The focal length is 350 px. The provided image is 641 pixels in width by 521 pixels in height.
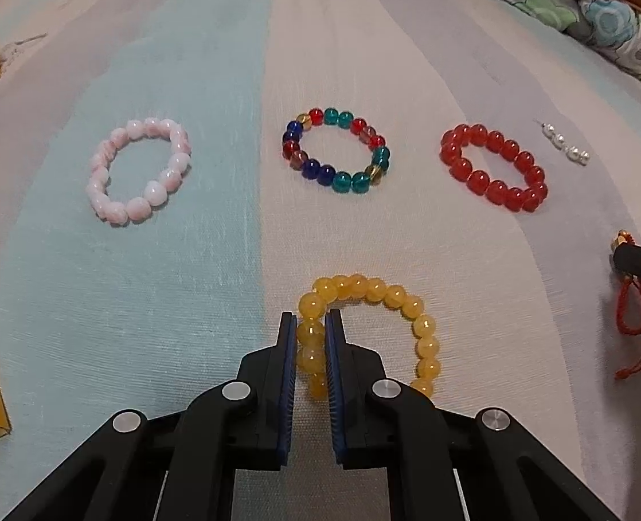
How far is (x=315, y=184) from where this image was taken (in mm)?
178

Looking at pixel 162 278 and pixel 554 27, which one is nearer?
pixel 162 278

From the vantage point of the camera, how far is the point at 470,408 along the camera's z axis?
129 millimetres

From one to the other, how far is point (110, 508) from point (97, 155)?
0.185 metres

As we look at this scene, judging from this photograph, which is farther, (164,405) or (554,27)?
(554,27)

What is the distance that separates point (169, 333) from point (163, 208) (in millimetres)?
64

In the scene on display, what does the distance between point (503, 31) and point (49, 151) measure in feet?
1.890

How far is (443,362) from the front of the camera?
0.453 feet

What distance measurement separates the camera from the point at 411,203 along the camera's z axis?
0.588ft

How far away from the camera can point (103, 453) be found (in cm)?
5.1

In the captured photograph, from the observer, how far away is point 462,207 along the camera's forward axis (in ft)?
0.598

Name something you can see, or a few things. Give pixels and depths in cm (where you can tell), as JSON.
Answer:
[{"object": "striped bedsheet", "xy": [197, 266], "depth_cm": 14.8}, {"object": "yellow round-bead bracelet", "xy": [372, 317]}]

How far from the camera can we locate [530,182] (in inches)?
7.95

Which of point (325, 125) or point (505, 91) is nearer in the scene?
point (325, 125)

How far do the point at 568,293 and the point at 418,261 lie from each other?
0.312ft

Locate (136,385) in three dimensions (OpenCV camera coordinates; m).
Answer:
(-0.072, 0.050, 0.120)

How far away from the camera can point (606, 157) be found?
0.241 m

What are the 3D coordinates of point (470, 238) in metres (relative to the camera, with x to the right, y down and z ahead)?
(0.078, -0.011, 0.172)
